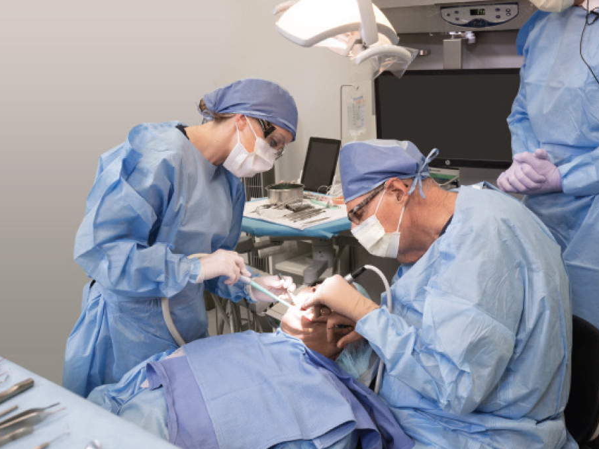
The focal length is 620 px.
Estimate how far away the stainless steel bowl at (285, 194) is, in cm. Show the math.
Edge pixels: (266, 193), (303, 193)
Real span ~ 17.3 cm
Apparent span = 303 - 266 = 37 px
Depth = focal length * real span / apparent span = 620 * 17.3 / 37 = 289.9 cm
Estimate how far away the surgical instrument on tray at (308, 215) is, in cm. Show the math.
Edge pixels: (285, 218), (327, 208)
Real span ~ 19.1 cm
Apparent span = sqrt((327 - 285)**2 + (218 - 208)**2) = 43 px
Depth = focal length * real span / apparent span = 620 * 19.1 / 43 = 275.4 cm
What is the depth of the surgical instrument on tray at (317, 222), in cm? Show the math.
Edge pixels: (304, 225), (328, 217)
Real span ~ 10.6 cm
Apparent span = sqrt((328 - 304)**2 + (225 - 217)**2) = 25 px
Depth = focal length * real span / apparent span = 620 * 10.6 / 25 = 262.9 cm
